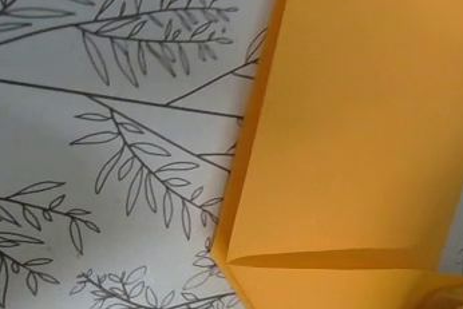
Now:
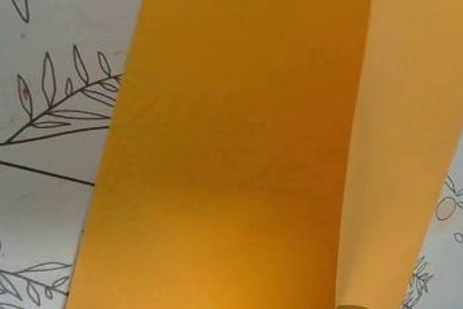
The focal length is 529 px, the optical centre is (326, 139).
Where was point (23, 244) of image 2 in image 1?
[8, 165]
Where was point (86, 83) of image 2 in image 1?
out of view
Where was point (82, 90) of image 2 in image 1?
out of view
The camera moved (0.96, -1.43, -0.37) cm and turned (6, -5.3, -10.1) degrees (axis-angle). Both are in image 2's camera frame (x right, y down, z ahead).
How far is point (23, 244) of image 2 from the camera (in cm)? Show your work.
In image 1: (8, 165)
Lens distortion: small
With the camera's turn undone = (8, 165) rotated by (-6, 5.3, 10.1) degrees = (65, 168)
Parallax in y = 168 - 244 = -76 px
Pixels from centre = 168 - 139 = 29 px
Depth = (focal length × move down - pixels from centre × move ahead) / parallax = (529 × (-1.43) - 29 × (-0.37)) / (-76) = (-756.47 - (-10.73)) / (-76) = -745.74 / (-76) = 9.8 cm
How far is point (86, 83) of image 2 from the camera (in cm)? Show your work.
In image 1: out of view, so can't triangulate
Depth by eye ≈ 9.5 cm
